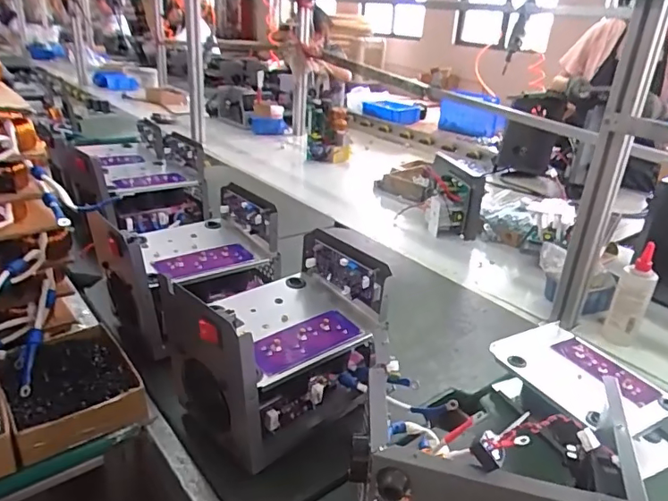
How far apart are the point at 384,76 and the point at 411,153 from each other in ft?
2.347

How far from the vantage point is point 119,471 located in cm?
64.2

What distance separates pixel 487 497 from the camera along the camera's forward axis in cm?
38.1

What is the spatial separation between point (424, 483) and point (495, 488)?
54mm

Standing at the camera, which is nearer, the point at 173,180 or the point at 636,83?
the point at 636,83

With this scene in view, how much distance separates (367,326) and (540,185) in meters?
1.338

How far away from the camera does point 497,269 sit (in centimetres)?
113.2

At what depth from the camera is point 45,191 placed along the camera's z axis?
2.170 ft

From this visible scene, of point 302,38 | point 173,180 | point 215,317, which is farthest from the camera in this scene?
point 302,38

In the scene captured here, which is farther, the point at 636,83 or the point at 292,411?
the point at 636,83

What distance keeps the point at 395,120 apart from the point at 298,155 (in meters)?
0.958

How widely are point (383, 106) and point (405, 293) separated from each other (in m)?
2.072

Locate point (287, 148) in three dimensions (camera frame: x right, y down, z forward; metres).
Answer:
(-0.183, -0.406, 2.049)

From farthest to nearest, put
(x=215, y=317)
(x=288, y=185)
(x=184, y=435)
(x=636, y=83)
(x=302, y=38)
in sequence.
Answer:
(x=302, y=38) → (x=288, y=185) → (x=636, y=83) → (x=184, y=435) → (x=215, y=317)

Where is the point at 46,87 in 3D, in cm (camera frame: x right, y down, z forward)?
(-106.1, -60.4, 196.5)

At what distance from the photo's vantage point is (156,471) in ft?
2.116

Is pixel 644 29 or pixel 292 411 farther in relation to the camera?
pixel 644 29

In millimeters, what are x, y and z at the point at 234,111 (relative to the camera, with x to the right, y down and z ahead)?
(-447, -631, 2344)

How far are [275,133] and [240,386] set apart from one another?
1.871m

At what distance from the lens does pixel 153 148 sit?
1223 millimetres

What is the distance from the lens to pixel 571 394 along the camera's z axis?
1.986 ft

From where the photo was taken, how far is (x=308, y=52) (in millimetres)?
2063

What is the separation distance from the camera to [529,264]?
109.2cm
